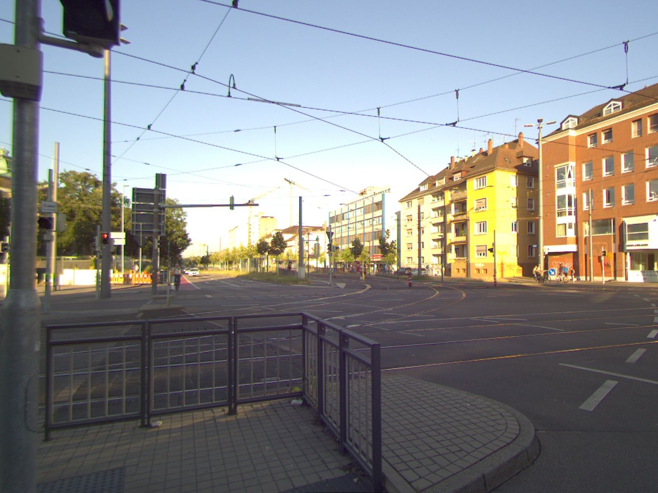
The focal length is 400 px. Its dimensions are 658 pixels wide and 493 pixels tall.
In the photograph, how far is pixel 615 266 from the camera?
1622 inches

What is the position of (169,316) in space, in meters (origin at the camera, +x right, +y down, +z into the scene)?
(-4.58, 1.95, 11.86)

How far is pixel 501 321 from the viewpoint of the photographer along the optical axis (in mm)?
10521

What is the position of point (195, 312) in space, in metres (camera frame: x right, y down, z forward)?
(-4.18, 2.00, 12.98)

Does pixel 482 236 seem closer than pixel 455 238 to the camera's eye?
Yes

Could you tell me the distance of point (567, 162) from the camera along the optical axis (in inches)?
1808

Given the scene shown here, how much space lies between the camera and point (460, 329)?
9379 mm

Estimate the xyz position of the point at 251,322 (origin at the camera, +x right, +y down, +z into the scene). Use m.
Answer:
(-2.04, 1.92, 10.75)

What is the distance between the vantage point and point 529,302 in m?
15.2

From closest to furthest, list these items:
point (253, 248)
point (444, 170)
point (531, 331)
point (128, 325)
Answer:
1. point (531, 331)
2. point (128, 325)
3. point (253, 248)
4. point (444, 170)

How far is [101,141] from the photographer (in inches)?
898

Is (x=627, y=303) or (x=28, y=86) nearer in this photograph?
(x=28, y=86)

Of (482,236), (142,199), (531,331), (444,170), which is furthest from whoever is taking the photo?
(444,170)

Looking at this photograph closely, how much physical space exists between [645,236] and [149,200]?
143ft

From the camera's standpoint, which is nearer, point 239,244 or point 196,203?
point 196,203

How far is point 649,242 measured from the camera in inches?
1491

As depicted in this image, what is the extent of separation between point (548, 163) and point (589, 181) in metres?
5.52

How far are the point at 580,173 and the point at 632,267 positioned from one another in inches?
456

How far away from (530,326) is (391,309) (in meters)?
4.71

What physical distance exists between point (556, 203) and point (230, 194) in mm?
43327

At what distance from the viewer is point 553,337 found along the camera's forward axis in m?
8.20

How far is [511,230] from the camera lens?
2236 inches

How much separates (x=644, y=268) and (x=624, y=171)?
9.83 meters
